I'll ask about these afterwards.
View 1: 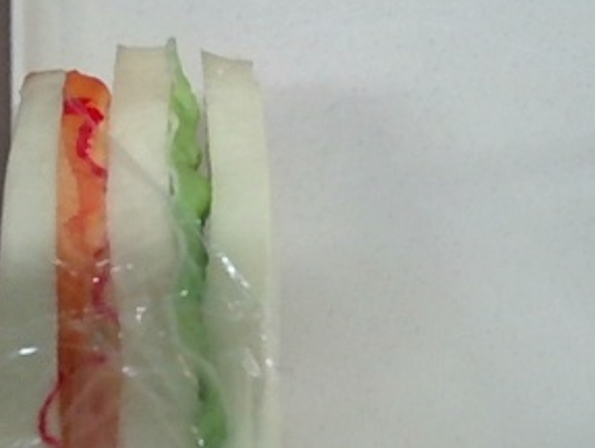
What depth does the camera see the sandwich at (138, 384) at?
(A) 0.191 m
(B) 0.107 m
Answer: B
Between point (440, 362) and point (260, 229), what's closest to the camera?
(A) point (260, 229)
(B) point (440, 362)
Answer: A
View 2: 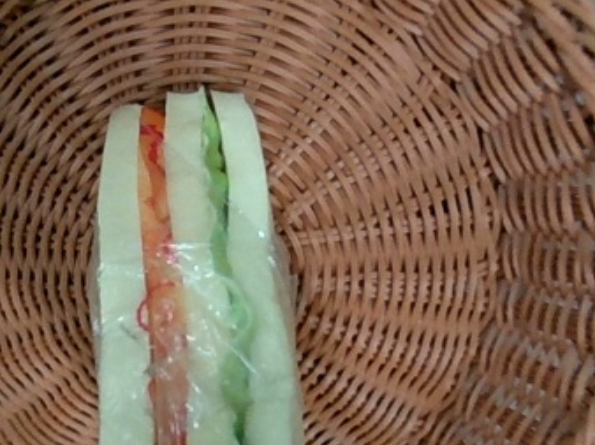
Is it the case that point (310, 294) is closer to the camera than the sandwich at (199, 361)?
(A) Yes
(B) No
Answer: B
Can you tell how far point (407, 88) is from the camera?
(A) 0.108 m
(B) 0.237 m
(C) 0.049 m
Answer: B
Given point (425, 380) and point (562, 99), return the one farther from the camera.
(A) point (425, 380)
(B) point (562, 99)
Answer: A
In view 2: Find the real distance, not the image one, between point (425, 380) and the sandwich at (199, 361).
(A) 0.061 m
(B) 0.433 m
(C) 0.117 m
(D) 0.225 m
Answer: C
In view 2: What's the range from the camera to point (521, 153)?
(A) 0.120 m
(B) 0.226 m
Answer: B
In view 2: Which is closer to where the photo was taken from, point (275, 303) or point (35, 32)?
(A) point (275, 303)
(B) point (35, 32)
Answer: A
